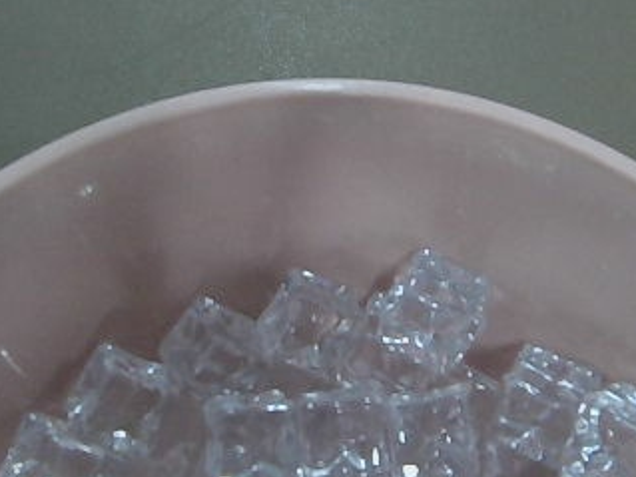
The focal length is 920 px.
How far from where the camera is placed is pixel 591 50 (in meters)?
0.287

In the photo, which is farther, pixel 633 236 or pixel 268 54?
pixel 268 54

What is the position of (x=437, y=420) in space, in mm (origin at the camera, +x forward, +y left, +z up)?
(206, -26, -40)

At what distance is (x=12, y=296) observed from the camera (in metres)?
0.181

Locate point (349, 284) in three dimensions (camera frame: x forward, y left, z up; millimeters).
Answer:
(221, -8, -11)

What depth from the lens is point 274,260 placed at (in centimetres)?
21.8

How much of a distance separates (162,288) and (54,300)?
28 mm

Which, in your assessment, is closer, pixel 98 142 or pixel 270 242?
pixel 98 142

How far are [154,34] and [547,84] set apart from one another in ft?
0.396

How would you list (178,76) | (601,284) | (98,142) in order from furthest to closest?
(178,76) > (601,284) > (98,142)

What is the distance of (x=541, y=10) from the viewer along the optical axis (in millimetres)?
290

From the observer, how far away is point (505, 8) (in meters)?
0.288

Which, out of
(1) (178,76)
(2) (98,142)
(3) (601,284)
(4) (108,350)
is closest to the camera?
(2) (98,142)

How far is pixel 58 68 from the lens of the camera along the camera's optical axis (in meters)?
0.269

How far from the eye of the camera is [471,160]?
17.9 cm

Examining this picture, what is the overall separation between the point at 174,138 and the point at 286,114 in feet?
0.070

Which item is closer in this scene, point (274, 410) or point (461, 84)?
point (274, 410)

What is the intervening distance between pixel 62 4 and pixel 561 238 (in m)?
0.168

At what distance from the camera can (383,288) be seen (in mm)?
220

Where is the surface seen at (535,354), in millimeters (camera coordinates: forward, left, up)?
(210, -49, -26)

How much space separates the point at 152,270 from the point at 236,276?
21 millimetres

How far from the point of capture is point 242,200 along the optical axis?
7.78 inches

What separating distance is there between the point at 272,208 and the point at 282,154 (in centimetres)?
2.1
